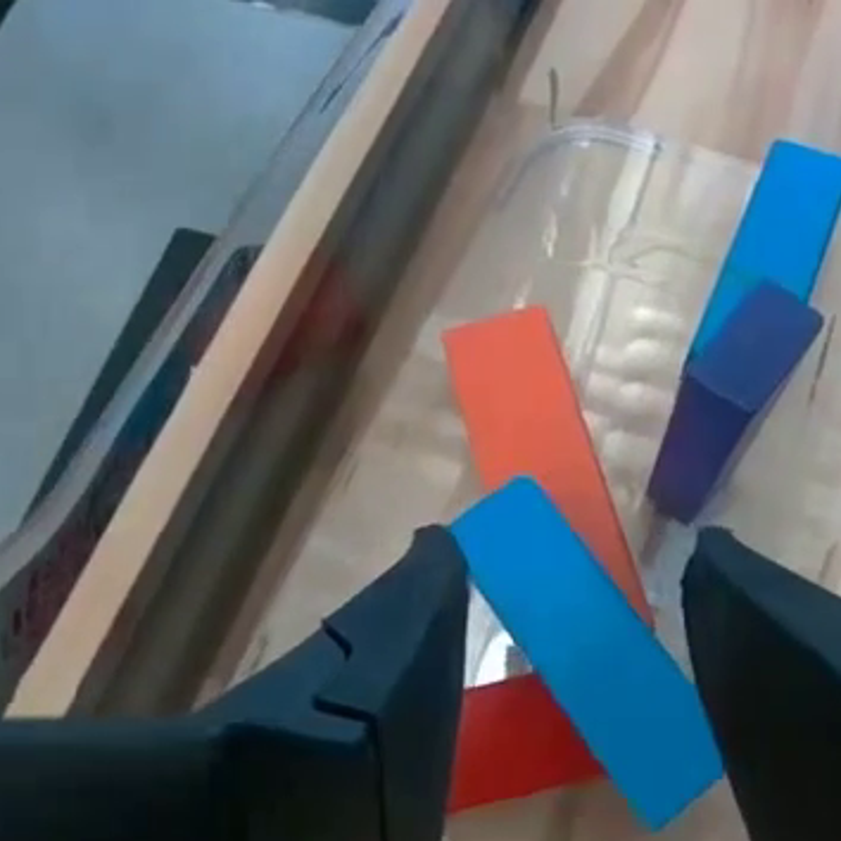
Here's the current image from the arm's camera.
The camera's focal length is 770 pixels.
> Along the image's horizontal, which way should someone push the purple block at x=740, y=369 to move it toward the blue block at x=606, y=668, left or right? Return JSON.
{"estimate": "left"}
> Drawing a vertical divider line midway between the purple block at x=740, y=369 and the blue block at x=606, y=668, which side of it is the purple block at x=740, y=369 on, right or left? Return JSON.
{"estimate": "right"}
